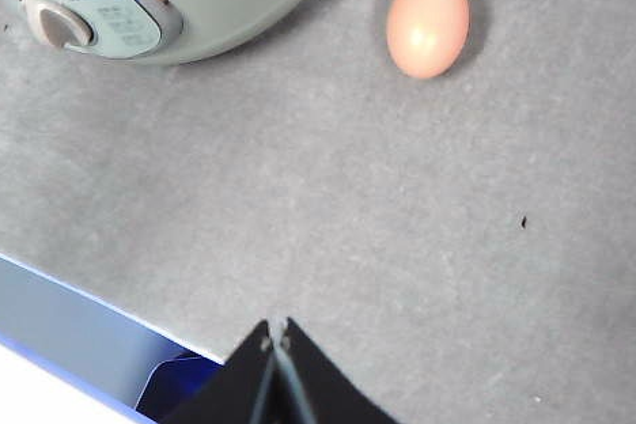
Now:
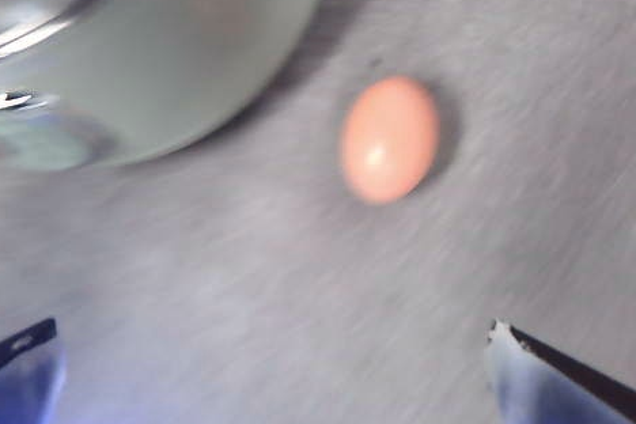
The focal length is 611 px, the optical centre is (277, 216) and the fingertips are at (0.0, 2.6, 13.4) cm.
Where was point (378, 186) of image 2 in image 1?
[418, 64]
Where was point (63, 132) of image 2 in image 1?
[139, 11]
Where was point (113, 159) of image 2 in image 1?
[180, 48]
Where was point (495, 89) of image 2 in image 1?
out of view
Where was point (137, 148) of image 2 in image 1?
[202, 37]
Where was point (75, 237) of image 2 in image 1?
[140, 132]
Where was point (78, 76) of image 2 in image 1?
out of view
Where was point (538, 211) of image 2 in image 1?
[560, 84]
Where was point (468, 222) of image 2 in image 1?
[499, 95]
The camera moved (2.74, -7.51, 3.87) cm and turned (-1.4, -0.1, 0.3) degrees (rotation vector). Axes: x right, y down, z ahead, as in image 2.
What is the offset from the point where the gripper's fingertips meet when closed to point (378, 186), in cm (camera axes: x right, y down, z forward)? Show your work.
Same point in image 1: (418, 64)
Lens distortion: small
Without the rotation = (418, 64) rotated by (1.4, 0.1, -0.3) degrees = (419, 47)
Parallax in y = 47 - 186 = -139 px
Pixels from centre = 47 - 216 = -169 px
Depth = (focal length * move down - pixels from centre * move ahead) / parallax = (611 * (-7.51) - (-169) * 3.87) / (-139) = (-4588.61 - (-654.03)) / (-139) = -3934.58 / (-139) = 28.3 cm
Right of the camera = (x - centre x) * depth / focal length = (378 - 277) * 28.3 / 611 = 4.7 cm
Down from the camera = (y - centre y) * depth / focal length = (186 - 216) * 28.3 / 611 = -1.4 cm
Offset = (right, down, depth) - fingertips = (4.7, -1.4, 28.3) - (0.0, 2.6, 13.4) = (4.7, -4.0, 14.9) cm
If I closed now, would that point be between the fingertips? no
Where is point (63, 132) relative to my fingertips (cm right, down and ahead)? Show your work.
Same point in image 1: (139, 11)
Lens distortion: small
Without the rotation = (139, 11) rotated by (1.4, 0.1, -0.3) degrees = (138, -5)
Parallax in y = -5 - 132 = -137 px
Pixels from centre = -5 - 216 = -221 px
Depth = (focal length * move down - pixels from centre * move ahead) / parallax = (611 * (-7.51) - (-221) * 3.87) / (-137) = (-4588.61 - (-855.27)) / (-137) = -3733.34 / (-137) = 27.3 cm
Right of the camera = (x - centre x) * depth / focal length = (63 - 277) * 27.3 / 611 = -9.6 cm
Down from the camera = (y - centre y) * depth / focal length = (132 - 216) * 27.3 / 611 = -3.8 cm
Offset = (right, down, depth) - fingertips = (-9.6, -3.8, 27.3) - (0.0, 2.6, 13.4) = (-9.6, -6.4, 13.9) cm
If I closed now, would that point be between the fingertips? no
